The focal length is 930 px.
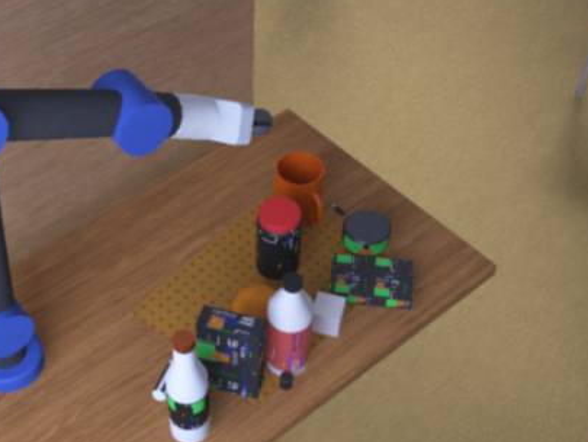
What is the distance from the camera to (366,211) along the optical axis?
1.672m

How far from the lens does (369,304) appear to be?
156.7 centimetres

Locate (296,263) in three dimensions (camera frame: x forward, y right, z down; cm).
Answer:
(158.8, 0.5, 7.3)

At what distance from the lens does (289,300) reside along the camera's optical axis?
4.427ft

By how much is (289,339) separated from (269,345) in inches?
2.14

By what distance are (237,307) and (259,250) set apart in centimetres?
12.4

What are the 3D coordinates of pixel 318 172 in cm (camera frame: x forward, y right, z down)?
(167.0, 4.3, -8.6)

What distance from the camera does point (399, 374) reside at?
2.357 metres

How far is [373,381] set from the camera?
2337 mm

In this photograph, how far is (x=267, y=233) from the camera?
1.515m

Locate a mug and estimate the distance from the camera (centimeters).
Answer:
(301,173), 170.1 centimeters

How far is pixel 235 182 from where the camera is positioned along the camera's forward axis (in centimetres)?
175.8

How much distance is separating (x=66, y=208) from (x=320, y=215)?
51.7 cm

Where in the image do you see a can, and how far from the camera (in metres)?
[366, 231], 1.638 metres

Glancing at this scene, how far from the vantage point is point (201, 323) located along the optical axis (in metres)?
1.329

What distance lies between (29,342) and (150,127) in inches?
16.84

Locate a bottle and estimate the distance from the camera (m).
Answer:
[289,326], 1.366 m
